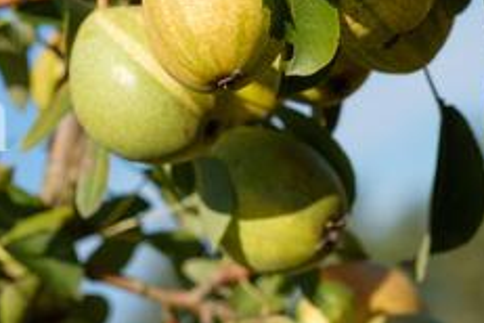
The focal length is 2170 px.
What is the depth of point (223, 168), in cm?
94.9
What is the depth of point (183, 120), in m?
0.853
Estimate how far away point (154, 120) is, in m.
0.850
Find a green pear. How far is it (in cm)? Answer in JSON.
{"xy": [212, 17], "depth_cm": 77.6}
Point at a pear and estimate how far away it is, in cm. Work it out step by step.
Pixel: (133, 91)
Endpoints: (82, 24), (181, 158)
Size in pixels = sqrt((181 - 82)**2 + (158 - 24)**2) = 167 px
Physical size ~ 6.6 cm
Depth = focal length * physical size / size in pixels = 2170 * 6.6 / 167 = 85.8 cm
